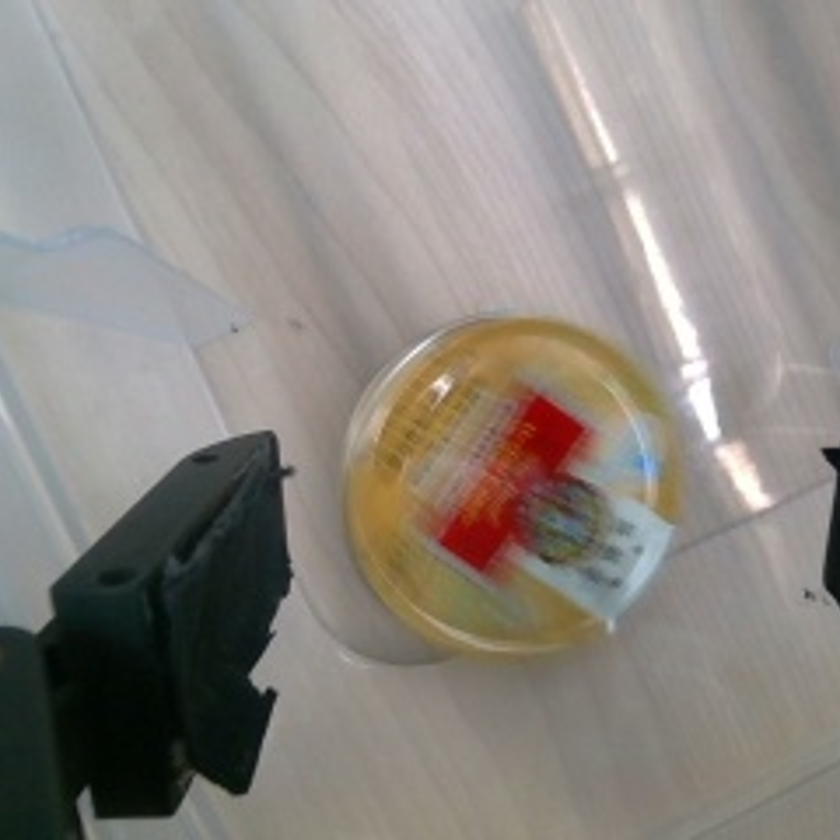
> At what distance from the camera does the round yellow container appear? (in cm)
16.6
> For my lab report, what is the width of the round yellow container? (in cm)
7.5
